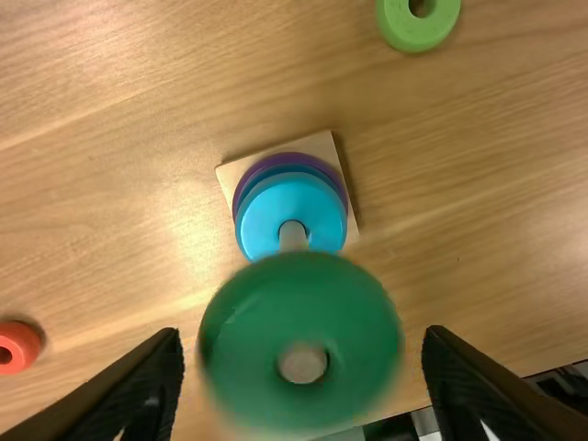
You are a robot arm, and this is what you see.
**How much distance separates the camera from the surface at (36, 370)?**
I'd say 316 millimetres.

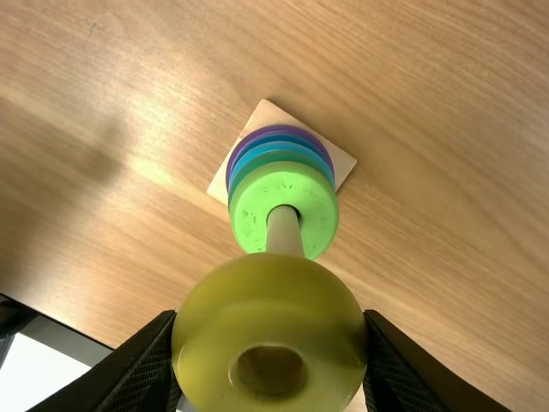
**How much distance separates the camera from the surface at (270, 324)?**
I'd say 74 millimetres.

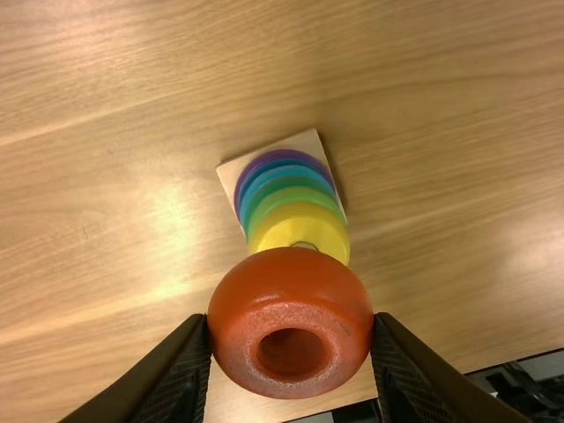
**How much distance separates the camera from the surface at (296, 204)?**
I'd say 179 millimetres.

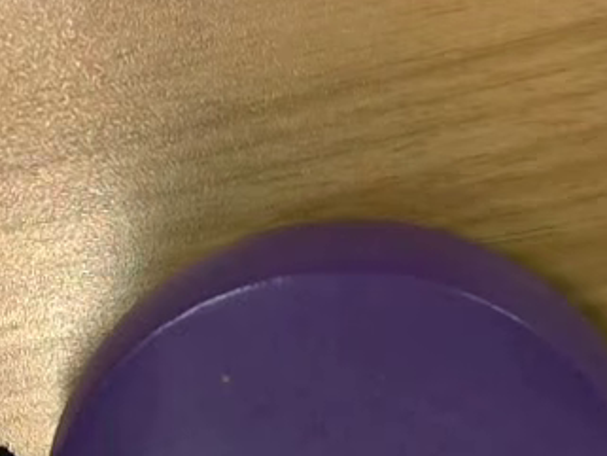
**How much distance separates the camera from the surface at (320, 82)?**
I'd say 97 millimetres.

